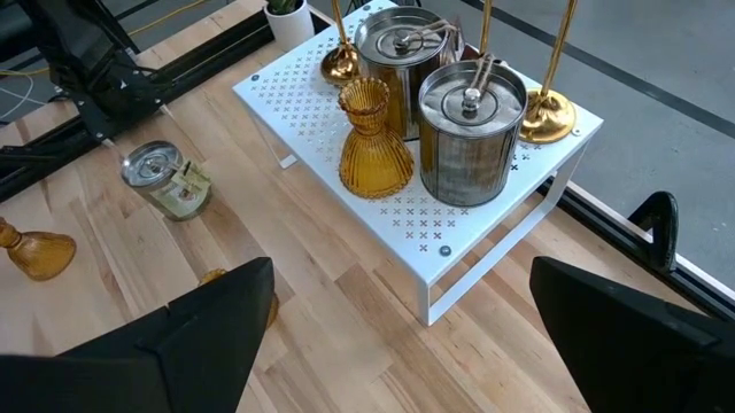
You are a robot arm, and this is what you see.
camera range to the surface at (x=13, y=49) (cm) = 80.1
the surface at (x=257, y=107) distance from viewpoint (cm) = 41.0
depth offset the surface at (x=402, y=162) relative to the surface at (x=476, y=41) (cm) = -159.0
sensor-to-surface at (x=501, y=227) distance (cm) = 47.0
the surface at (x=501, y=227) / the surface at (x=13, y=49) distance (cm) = 106.0
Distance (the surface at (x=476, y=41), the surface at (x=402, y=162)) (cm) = 185.6
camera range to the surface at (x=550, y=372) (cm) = 38.0
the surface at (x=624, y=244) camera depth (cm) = 42.5
